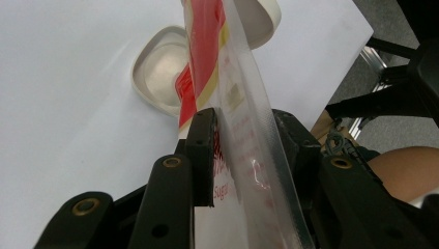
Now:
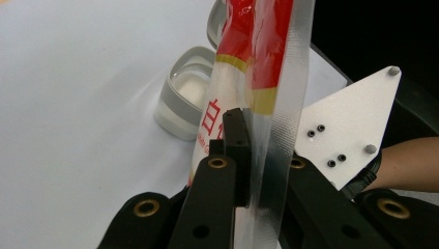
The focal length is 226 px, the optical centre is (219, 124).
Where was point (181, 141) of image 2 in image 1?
[162, 114]
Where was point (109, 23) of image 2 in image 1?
out of view
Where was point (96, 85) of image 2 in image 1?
[63, 50]
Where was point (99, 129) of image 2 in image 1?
[74, 103]
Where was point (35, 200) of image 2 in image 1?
[23, 174]
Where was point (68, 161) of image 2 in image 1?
[47, 137]
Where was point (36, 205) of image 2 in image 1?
[25, 179]
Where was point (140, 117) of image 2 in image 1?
[117, 88]
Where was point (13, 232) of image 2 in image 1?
[11, 200]
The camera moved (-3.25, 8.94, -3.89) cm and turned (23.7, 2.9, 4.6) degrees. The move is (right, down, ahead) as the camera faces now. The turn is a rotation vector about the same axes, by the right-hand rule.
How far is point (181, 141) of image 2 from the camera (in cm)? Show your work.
Same point in image 1: (162, 114)
Lens distortion: small
With the camera's turn undone = (162, 114) rotated by (-23.7, -2.9, -4.6) degrees = (148, 218)
Disparity in y = 218 − 141 = 77 px
Pixels from centre = 218 − 124 = 94 px
Depth = (focal length × move down − pixels from centre × move ahead) ÷ disparity = (226 × 8.94 − 94 × (-3.89)) ÷ 77 = (2020.44 − (-365.66)) ÷ 77 = 2386.1 ÷ 77 = 31.0 cm
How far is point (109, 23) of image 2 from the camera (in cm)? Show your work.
Same point in image 1: out of view, so can't triangulate
Depth ≈ 33.2 cm
